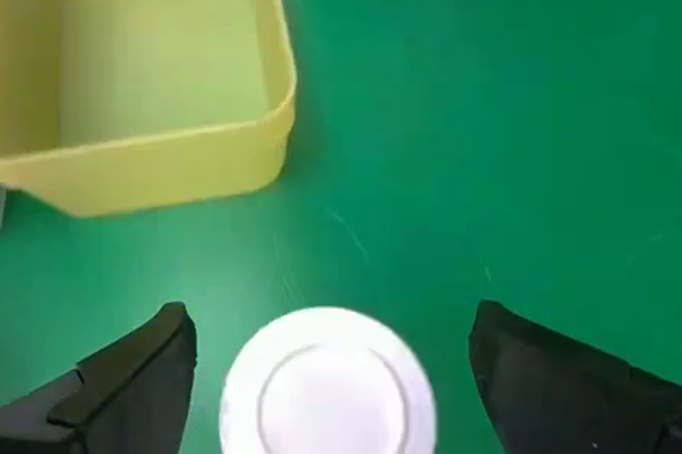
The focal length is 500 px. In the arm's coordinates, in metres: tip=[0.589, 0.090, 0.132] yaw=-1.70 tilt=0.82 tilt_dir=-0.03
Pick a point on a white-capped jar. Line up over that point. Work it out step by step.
White-capped jar: at (326, 413)
Where the gripper would land: (331, 330)
Gap right in the picture ~ -0.002 m
Gap up in the picture ~ -0.018 m
Picture right, in the arm's axes = (cos(yaw), sin(yaw)) = (cos(-1.70), sin(-1.70)) = (-0.129, -0.992)
Picture up, in the arm's axes = (-sin(yaw), cos(yaw)) = (0.992, -0.129)
Move = gap right * picture right + gap up * picture up = -0.002 * (-0.129, -0.992) + (-0.018) * (0.992, -0.129) = (-0.018, 0.004) m
New position = tip + move = (0.589, 0.090) + (-0.018, 0.004) = (0.571, 0.094) m
Distance to move = sqrt((-0.018)**2 + 0.004**2) = 0.018 m
Lined up before moving (within 0.02 m)? 0.018 < 0.02, so yes
